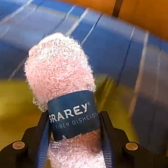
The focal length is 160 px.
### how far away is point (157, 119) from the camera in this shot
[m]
0.254

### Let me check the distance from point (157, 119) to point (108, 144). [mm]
204

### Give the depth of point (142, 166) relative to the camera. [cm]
6.5

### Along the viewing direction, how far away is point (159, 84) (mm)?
300

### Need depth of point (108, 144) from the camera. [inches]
3.4

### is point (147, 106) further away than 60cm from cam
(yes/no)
no

